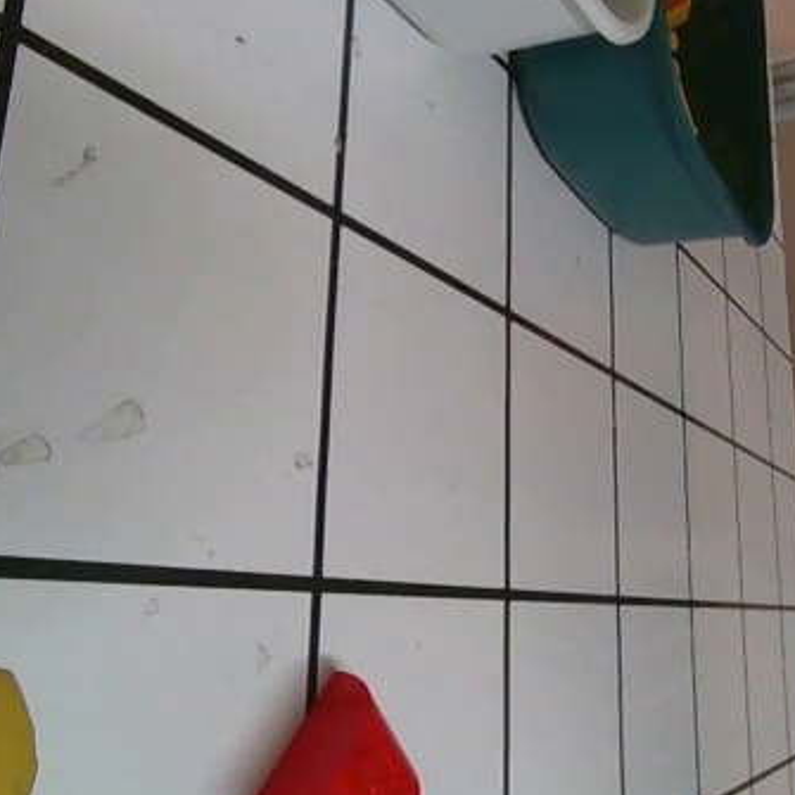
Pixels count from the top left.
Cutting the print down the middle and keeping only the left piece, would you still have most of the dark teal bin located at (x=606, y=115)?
no
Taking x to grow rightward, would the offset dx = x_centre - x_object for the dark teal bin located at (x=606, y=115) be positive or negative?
negative
